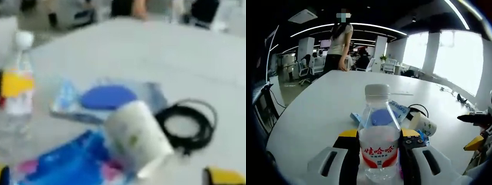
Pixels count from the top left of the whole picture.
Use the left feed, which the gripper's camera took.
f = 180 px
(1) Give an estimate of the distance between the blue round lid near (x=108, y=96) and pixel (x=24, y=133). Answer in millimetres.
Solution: 172 mm or so.
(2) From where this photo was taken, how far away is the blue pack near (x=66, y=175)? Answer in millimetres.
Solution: The blue pack near (x=66, y=175) sits about 198 mm away.
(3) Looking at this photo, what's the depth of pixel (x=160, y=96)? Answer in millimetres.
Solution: Estimated at 338 mm.
